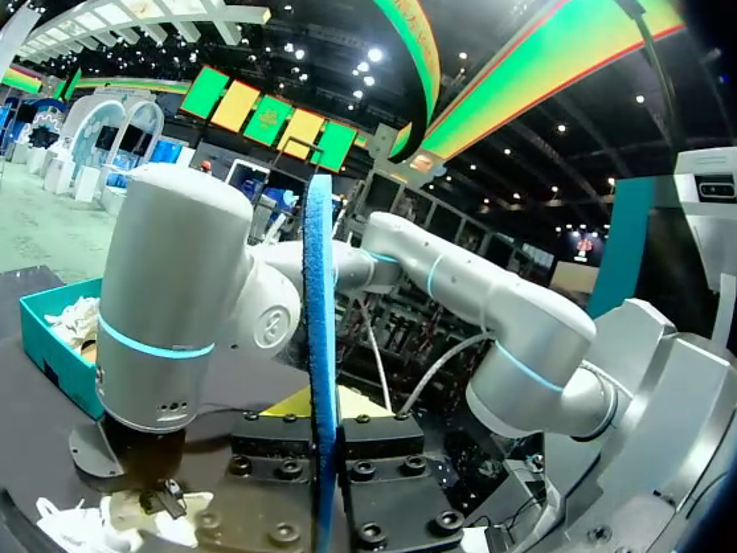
what is distance of point (369, 152) to the camera
1. 10.9 metres
2. 3.6 metres
3. 18.9 metres
4. 6.3 metres
4
Find the depth of point (293, 139).
1. 2.2 metres
2. 1.0 metres
3. 0.5 metres
4. 4.8 metres
1
Camera-wise, point (428, 152) or point (453, 242), which is closer?
1. point (453, 242)
2. point (428, 152)
1
What's the camera depth reading for point (507, 175)?
1. 10.5 metres
2. 5.8 metres
3. 3.2 metres
4. 1.8 metres
2
Distance between point (252, 90) and point (293, 139) please
1. 2.8 metres
2. 5.0 metres
3. 8.8 metres
4. 15.4 metres
2
Tell me how far it is between point (453, 242) and point (507, 175).
1. 2.3 metres
2. 10.2 metres
3. 4.8 metres
3
